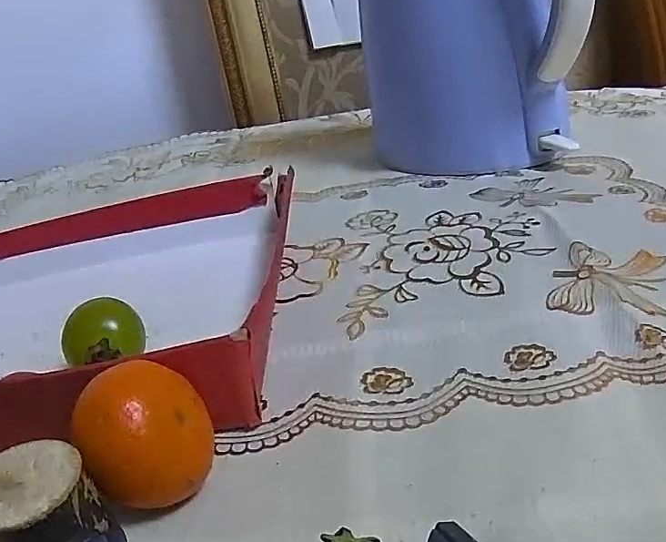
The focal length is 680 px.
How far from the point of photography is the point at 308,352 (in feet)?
0.860

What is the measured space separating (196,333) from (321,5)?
75.0 centimetres

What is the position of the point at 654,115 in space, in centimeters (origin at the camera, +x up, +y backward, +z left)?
(14.6, -54.9, -28.5)

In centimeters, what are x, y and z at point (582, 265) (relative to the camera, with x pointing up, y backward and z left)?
(0.5, -28.9, -11.1)

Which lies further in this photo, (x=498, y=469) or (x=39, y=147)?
(x=39, y=147)

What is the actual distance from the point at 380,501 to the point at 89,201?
446 mm

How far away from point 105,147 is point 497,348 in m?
0.911

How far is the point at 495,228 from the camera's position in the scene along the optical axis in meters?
0.340

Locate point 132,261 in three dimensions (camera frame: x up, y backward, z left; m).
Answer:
(0.007, -0.382, 0.115)

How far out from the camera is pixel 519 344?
24.2cm

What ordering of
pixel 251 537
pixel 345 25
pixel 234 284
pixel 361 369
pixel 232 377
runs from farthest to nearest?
pixel 345 25, pixel 234 284, pixel 361 369, pixel 232 377, pixel 251 537

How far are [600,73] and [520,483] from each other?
102.3cm

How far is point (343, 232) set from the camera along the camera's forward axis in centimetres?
37.9

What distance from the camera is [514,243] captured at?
1.059 feet

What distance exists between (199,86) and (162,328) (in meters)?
0.794

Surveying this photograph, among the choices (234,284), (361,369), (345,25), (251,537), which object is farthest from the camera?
(345,25)

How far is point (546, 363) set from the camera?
0.228m

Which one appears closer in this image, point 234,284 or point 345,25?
point 234,284

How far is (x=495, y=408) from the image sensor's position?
0.210m

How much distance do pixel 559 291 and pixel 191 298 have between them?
0.169m

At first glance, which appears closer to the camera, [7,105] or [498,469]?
[498,469]

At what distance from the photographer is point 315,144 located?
593mm

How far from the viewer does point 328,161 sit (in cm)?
52.7
